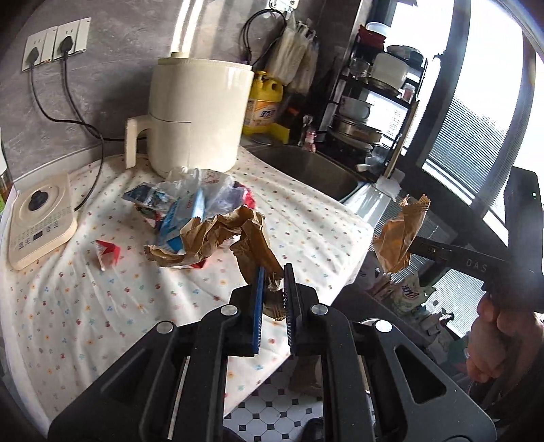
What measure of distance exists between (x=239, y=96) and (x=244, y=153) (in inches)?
8.66

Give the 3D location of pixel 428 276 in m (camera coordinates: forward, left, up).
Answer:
(0.847, -0.827, -0.308)

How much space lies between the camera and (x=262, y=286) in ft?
0.330

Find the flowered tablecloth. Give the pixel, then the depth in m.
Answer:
(102, 306), 0.181 m

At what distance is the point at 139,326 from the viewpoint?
18.4 centimetres

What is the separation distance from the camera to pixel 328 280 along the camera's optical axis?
1.021ft

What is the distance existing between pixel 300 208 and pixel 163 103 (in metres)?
0.347

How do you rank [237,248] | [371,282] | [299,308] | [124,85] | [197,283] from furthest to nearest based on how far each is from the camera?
[371,282] > [124,85] > [197,283] > [237,248] > [299,308]

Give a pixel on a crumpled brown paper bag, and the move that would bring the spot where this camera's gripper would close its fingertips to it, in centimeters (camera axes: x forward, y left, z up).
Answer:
[231,235], offset (0.1, 2.5, 2.4)

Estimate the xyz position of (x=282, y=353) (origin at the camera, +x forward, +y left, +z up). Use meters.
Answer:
(0.213, -0.013, -0.162)

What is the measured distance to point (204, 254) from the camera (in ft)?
0.439

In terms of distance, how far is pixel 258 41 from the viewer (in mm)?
518

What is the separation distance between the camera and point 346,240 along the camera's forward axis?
0.394 meters

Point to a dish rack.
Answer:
(374, 102)

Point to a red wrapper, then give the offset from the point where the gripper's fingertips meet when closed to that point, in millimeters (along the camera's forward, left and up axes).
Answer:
(107,253), offset (97, 234, -16)

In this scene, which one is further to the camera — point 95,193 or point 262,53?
point 262,53

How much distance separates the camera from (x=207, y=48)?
436 mm

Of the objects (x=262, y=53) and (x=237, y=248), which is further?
(x=262, y=53)

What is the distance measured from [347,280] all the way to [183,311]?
27.6cm

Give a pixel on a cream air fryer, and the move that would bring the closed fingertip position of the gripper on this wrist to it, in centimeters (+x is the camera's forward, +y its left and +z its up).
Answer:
(197,116), offset (20.1, 13.4, 22.0)

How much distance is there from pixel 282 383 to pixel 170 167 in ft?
3.711

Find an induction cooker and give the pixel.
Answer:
[41, 218]

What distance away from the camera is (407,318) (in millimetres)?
889
